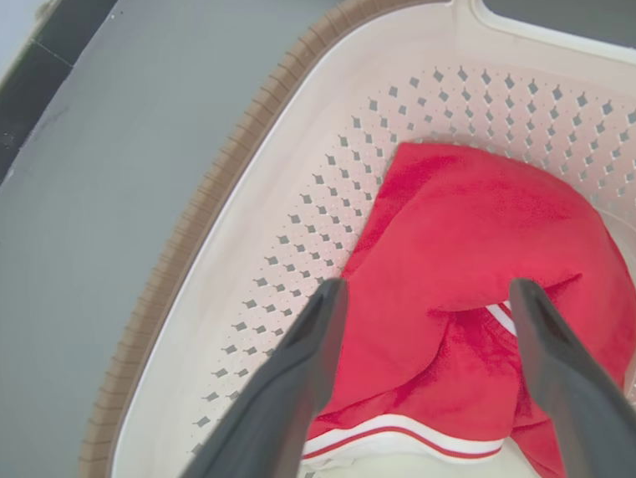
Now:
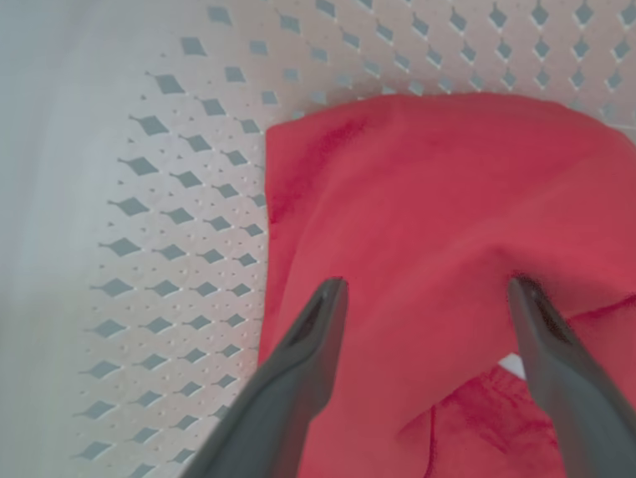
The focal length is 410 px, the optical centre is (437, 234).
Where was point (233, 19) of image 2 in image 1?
[426, 89]
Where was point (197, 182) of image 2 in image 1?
[360, 158]
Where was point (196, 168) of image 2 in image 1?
[364, 151]
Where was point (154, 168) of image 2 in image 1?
[348, 144]
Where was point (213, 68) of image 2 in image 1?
[402, 106]
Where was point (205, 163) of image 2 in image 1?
[368, 150]
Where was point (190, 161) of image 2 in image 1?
[364, 146]
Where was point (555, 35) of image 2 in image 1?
[579, 151]
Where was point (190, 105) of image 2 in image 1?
[381, 120]
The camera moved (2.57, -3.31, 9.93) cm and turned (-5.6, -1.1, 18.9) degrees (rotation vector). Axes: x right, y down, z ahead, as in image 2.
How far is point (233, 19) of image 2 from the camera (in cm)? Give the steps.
Match in image 1: (426, 89)
Lens distortion: small
Without the rotation = (426, 89) rotated by (5.6, 1.1, -18.9) degrees = (379, 54)
Shift in x = 379 - 233 = 146 px
Pixels from centre = 379 - 437 = -58 px
Depth = (focal length · move right - pixels from centre · move ahead) / shift = (410 · 2.57 - (-58) · 9.93) / 146 = (1053.7 - (-575.94)) / 146 = 1629.64 / 146 = 11.2 cm
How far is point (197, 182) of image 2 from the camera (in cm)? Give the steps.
Match in image 1: (360, 158)
Lens distortion: small
Without the rotation = (360, 158) rotated by (5.6, 1.1, -18.9) degrees = (339, 145)
Shift in x = 339 - 197 = 142 px
Pixels from centre = 339 - 437 = -98 px
Depth = (focal length · move right - pixels from centre · move ahead) / shift = (410 · 2.57 - (-98) · 9.93) / 142 = (1053.7 - (-973.14)) / 142 = 2026.84 / 142 = 14.3 cm
